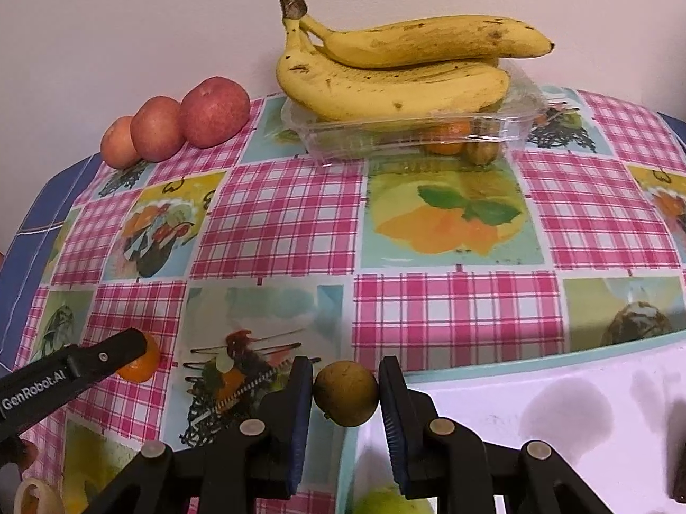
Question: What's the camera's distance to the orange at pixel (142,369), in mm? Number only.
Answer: 171

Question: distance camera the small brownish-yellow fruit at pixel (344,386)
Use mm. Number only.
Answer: 109

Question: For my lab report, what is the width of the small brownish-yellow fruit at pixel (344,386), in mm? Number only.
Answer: 24

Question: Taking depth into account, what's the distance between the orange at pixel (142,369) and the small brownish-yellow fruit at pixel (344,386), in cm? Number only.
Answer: 14.2

